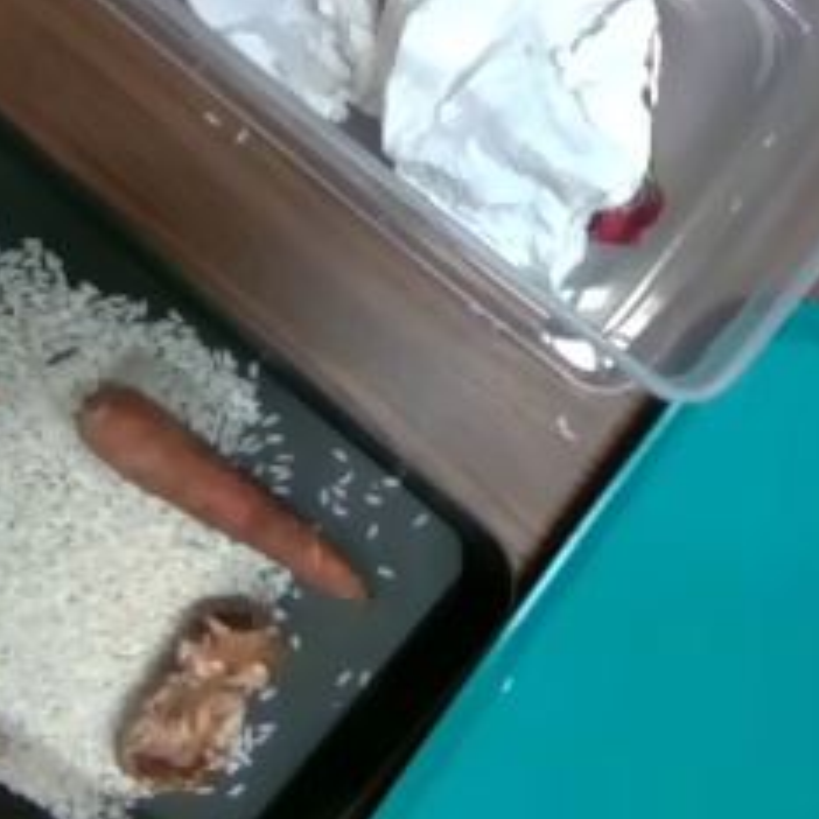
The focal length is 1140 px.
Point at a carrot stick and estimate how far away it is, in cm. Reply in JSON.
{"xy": [141, 439], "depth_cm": 38.4}
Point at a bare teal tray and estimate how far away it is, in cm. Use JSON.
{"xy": [747, 729], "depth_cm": 46.8}
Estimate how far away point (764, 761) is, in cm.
47.0
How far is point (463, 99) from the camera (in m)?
0.385
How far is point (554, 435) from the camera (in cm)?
44.7
